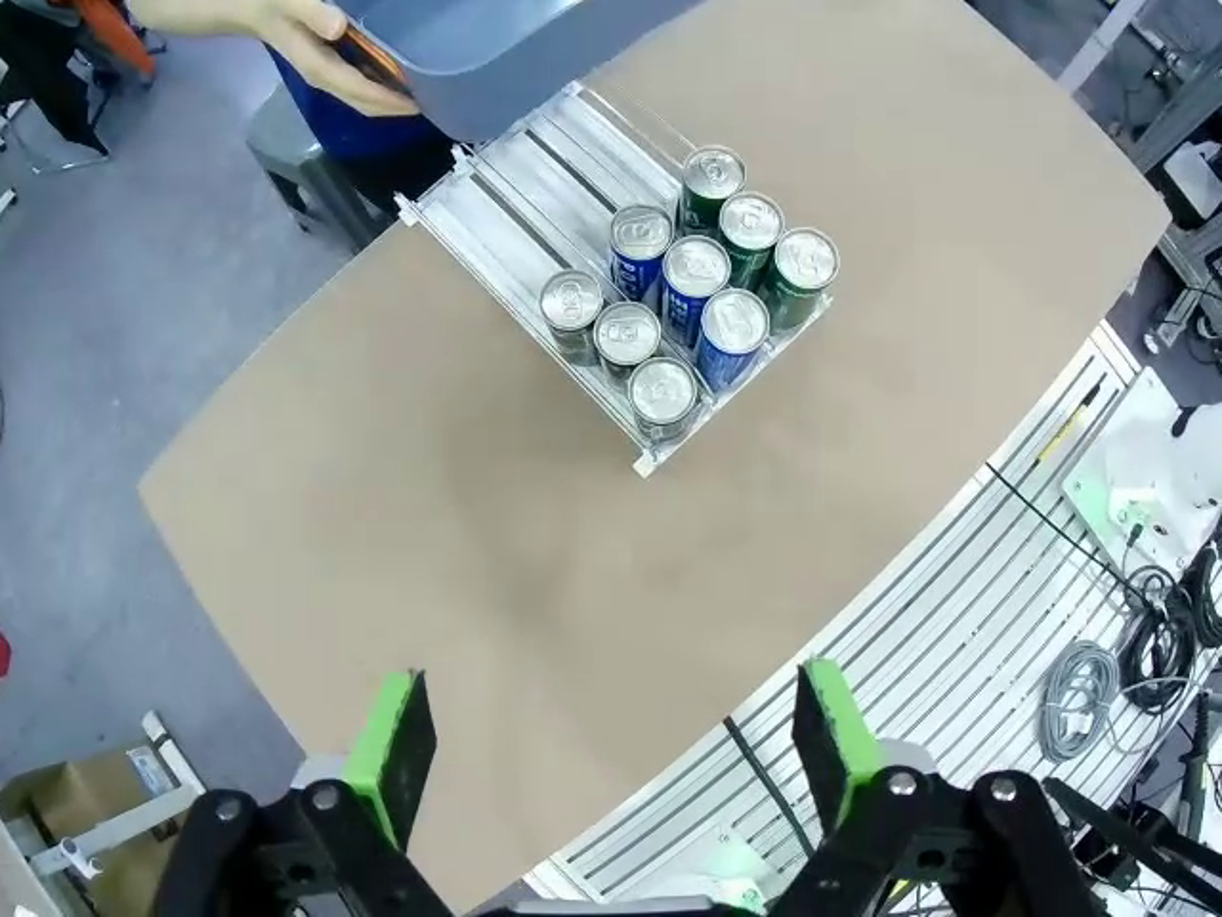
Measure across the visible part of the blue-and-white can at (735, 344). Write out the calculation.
True size: about 4.6 cm
Endpoints: (702, 325), (755, 355)
Size in the image = sqrt((755 - 702)^2 + (355 - 325)^2) = 61 px
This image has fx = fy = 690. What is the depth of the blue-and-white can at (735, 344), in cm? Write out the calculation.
Depth = focal length * true size / size in the image = 690 * 4.6 / 61 = 52.0 cm
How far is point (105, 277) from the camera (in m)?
1.66
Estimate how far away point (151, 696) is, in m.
1.49
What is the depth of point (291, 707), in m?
0.62
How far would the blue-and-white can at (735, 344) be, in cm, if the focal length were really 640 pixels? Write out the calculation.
Depth = focal length * true size / size in the image = 640 * 4.6 / 61 = 48.3 cm
